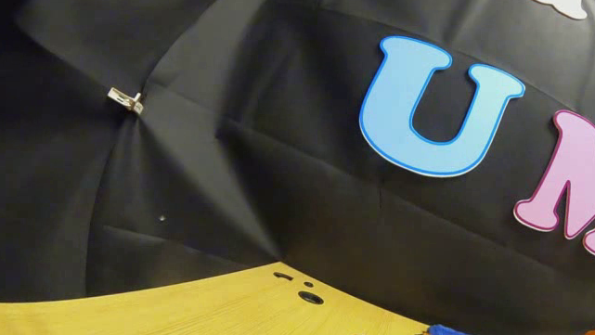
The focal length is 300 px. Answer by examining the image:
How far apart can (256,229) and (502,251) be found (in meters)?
0.600

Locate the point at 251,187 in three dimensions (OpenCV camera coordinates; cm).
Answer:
(-11.9, 5.5, 75.5)

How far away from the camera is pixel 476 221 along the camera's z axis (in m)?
0.548

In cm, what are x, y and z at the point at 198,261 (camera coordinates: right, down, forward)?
(-27.4, 25.5, 72.0)

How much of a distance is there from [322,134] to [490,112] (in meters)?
0.393

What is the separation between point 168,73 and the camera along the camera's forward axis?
660 millimetres

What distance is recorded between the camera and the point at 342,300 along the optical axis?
24.95 inches

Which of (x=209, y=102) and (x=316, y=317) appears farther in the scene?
(x=209, y=102)

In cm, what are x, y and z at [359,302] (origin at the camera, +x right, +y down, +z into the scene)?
(13.4, 37.0, 65.4)

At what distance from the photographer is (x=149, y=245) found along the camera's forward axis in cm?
66.9

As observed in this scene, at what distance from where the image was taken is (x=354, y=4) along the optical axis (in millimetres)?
707

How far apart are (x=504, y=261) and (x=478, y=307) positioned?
14.7 centimetres

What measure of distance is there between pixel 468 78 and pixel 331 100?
0.330m

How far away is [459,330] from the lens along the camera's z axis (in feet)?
1.788

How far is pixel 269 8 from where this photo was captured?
2.400ft

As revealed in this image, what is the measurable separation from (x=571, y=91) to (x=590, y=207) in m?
0.341

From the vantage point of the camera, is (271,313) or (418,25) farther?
(418,25)

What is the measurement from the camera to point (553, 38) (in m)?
0.523

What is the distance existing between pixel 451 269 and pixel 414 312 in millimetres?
160

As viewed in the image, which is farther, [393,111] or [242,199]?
[242,199]

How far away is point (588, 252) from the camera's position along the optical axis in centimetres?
41.8
